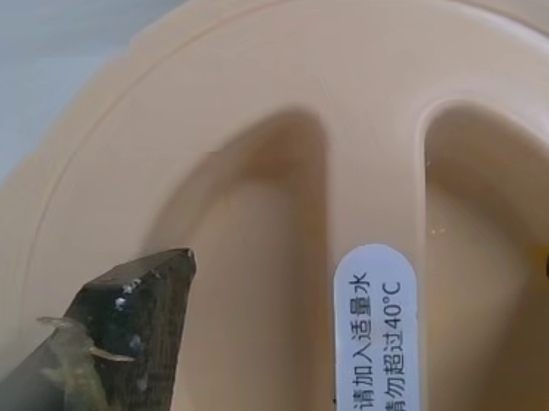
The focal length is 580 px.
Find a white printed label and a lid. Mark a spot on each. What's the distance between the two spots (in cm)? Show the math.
White printed label: pixel (374, 280), depth ≈ 8.7 cm
Lid: pixel (326, 108), depth ≈ 9.7 cm
Gap across the image ≈ 2.9 cm
Depth gap = 9.7 - 8.7 = 1.0 cm
Distance = √(gap across the image² + depth gap²) = √(2.9² + 1.0²) = 3.1 cm
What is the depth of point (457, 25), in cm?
10.2
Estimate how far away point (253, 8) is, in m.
0.10
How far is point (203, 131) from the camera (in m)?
0.10
